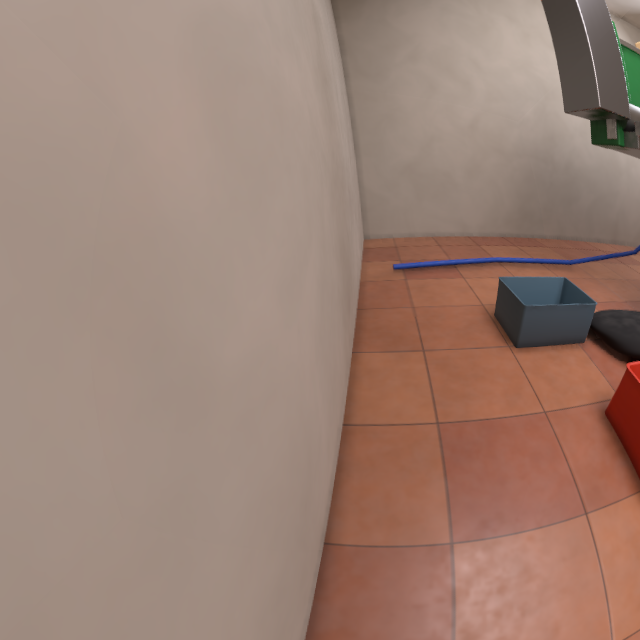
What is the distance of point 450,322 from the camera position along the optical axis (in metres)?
1.14

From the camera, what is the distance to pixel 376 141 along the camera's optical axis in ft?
6.67

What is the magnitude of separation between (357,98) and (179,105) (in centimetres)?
242.4

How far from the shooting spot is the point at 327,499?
52.8 cm

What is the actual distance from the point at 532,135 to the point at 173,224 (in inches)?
114.02

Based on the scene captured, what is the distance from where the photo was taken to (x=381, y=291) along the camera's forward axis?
1.48 metres

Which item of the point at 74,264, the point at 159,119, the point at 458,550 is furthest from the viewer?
the point at 458,550

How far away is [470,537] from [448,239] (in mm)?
2264

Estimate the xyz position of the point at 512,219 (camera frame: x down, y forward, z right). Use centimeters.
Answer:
(-89.4, 211.5, 171.2)

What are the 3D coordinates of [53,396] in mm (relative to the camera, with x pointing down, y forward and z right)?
(26, 69, -92)

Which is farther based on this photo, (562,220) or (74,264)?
(562,220)

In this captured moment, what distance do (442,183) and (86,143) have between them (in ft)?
8.35

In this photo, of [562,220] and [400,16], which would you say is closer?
[400,16]

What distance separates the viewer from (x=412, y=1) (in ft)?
4.23

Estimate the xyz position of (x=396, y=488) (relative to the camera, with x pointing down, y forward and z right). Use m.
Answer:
(0.379, 0.569, 0.172)

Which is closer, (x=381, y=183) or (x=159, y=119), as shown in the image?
(x=159, y=119)

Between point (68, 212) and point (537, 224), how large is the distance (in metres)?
3.01

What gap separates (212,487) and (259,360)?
11.9 centimetres

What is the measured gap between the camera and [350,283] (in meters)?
1.09

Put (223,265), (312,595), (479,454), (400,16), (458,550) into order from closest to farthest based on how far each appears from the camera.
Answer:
(223,265) → (312,595) → (458,550) → (479,454) → (400,16)

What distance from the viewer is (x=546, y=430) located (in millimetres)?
591

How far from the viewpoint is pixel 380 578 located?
391mm

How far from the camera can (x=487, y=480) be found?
0.53 m
